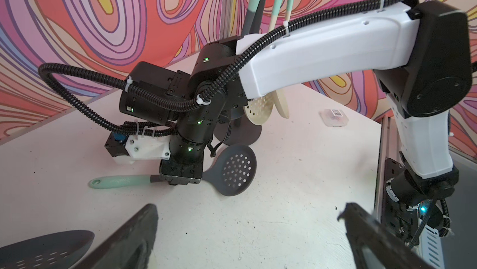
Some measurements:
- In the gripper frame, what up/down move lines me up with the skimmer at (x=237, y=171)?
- 8.2in down
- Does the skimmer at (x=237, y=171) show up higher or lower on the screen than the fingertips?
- Higher
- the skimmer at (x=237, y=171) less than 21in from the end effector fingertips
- Yes
